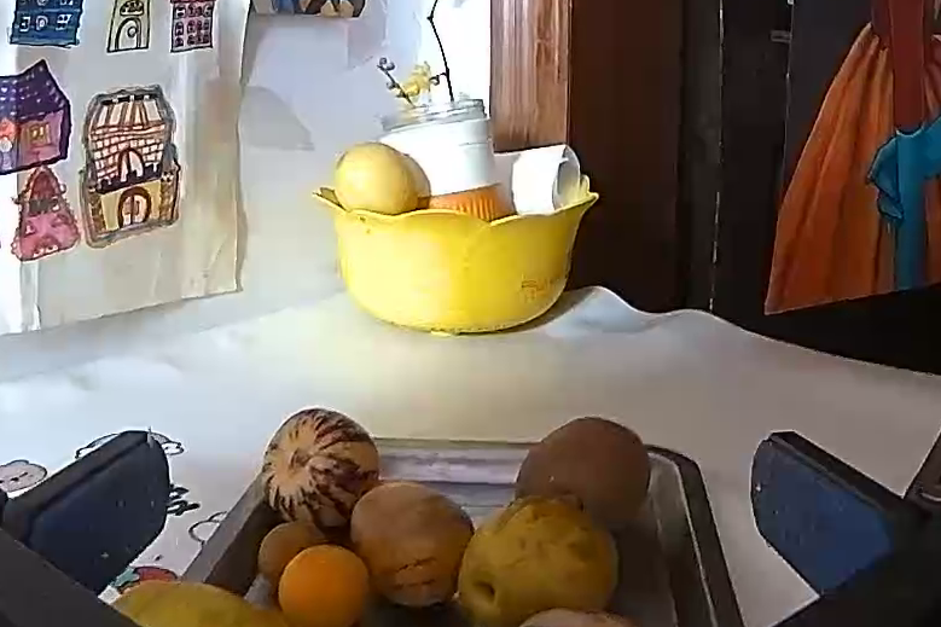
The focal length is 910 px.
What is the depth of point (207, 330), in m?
0.642
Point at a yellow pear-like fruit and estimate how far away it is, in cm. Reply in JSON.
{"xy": [538, 556], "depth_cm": 27.7}
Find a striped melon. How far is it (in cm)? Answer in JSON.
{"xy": [319, 465], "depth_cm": 36.3}
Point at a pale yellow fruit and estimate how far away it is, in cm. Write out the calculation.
Pixel: (379, 178)
Edge pixels: (332, 178), (425, 178)
Apparent span = 425 - 332 = 93 px
Real span ≈ 6.2 cm
Distance from the camera = focal length · real span / apparent span = 910 · 6.2 / 93 = 60.7 cm
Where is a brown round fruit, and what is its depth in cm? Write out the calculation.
Pixel: (586, 470)
Edge pixels: (531, 447), (648, 488)
Apparent span = √((648 - 531)² + (488 - 447)²) = 124 px
Real span ≈ 5.1 cm
Distance from the camera = focal length · real span / apparent span = 910 · 5.1 / 124 = 37.4 cm
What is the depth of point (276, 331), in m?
0.647
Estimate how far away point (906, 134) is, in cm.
104.6
